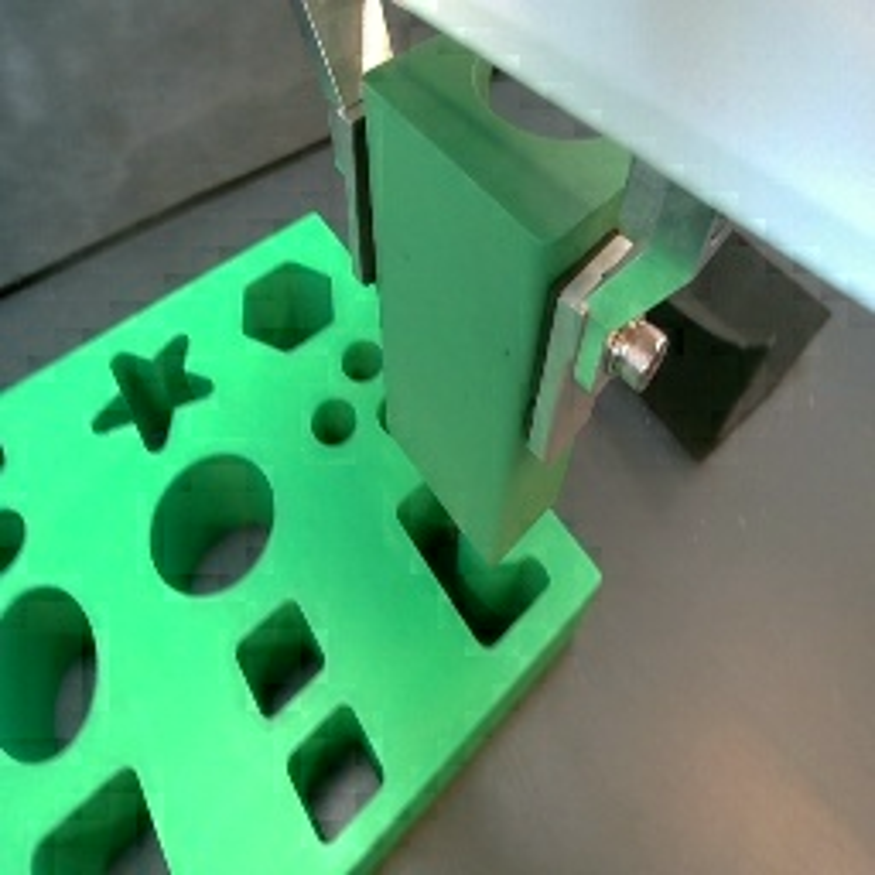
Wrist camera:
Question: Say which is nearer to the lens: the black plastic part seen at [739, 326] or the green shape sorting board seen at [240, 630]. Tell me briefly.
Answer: Going with the green shape sorting board.

